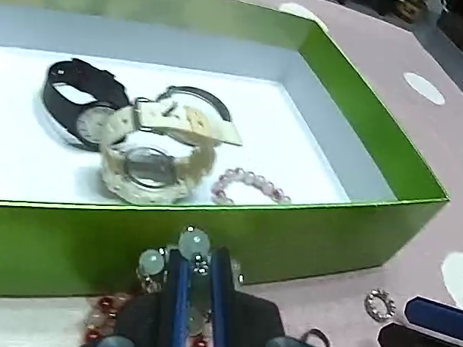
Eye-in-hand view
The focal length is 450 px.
width across the cream-strapped watch at <141, 173>: 6.6 cm.
d(the black watch at <84, 120>, the cream-strapped watch at <141, 173>): 4.7 cm.
